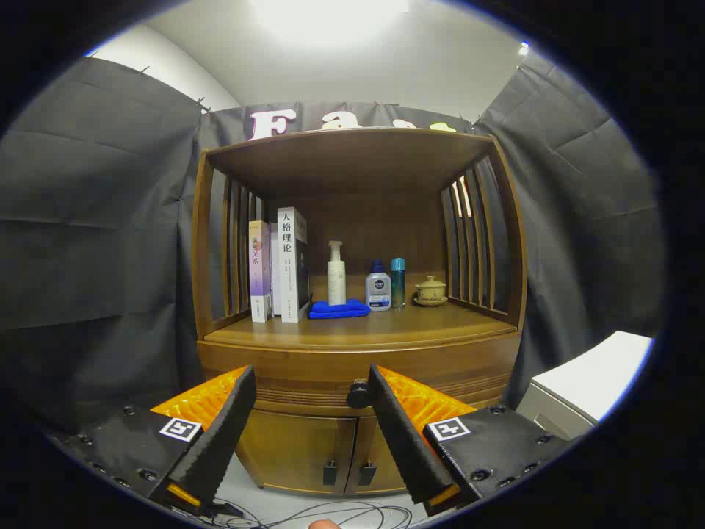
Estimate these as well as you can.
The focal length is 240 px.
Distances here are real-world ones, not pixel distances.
point (448,367) ↔ point (435,212) distance ... 521 mm
the teacup at (430,291) z distance from camera ... 577 mm
farthest of point (322,262) and point (448,367) ... Point (322,262)
